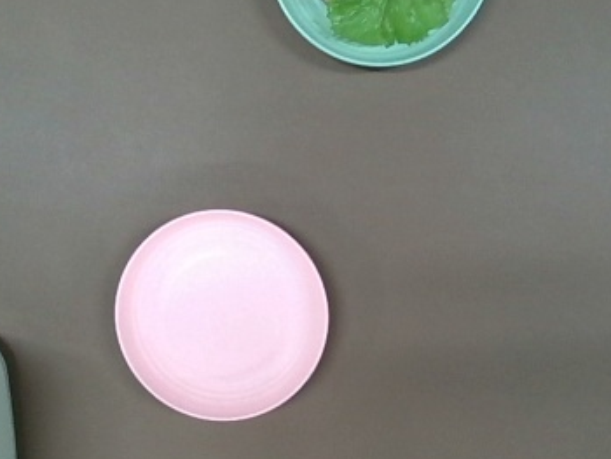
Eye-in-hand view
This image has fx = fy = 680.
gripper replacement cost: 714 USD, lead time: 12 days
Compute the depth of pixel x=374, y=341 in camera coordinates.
About 65.8 centimeters.

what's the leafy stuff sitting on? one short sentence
It's on the green plate.

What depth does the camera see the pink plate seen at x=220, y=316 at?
Roughly 64.5 centimeters.

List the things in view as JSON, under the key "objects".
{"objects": ["pink plate", "green plate", "lettuce-like green leaf", "grey object at the left edge"]}

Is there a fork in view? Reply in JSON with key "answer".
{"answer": "no"}

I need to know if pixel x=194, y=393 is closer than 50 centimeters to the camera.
no

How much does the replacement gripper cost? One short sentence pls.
The replacement gripper costs 714 USD.

